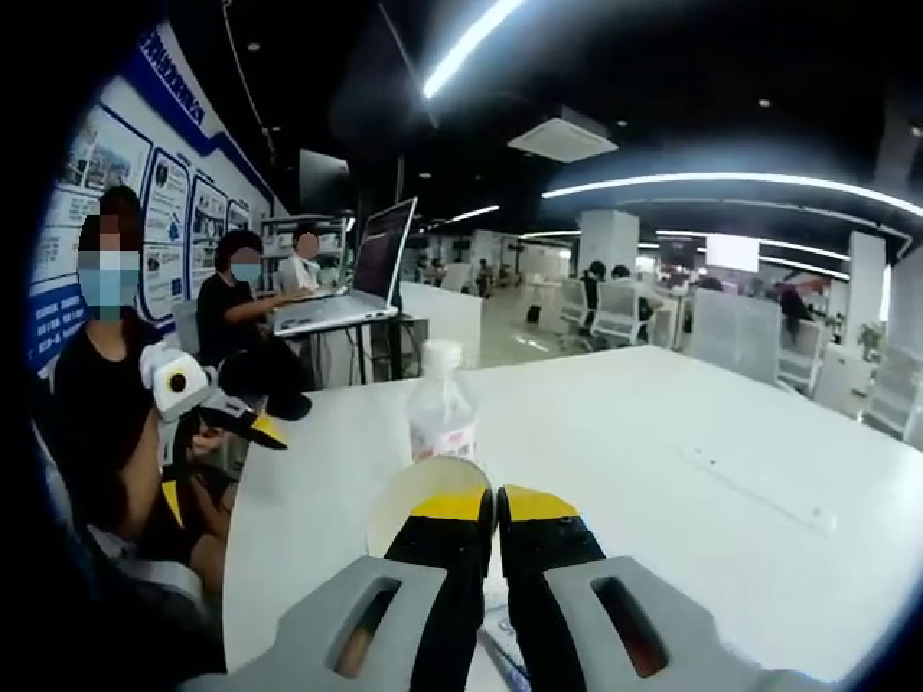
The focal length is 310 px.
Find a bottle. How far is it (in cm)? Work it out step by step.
Pixel: (440, 407)
Endpoints: (408, 401), (472, 401)
Apparent size = 472 − 408 = 64 px
True size ≈ 5.3 cm
Distance = focal length × true size ÷ apparent size = 310 × 5.3 ÷ 64 = 25.7 cm
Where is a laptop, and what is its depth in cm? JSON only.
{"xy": [398, 216], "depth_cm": 62.3}
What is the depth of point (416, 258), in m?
5.009
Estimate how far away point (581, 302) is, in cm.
330.6
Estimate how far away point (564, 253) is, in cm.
500.0
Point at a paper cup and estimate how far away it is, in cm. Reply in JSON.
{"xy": [430, 476], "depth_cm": 14.2}
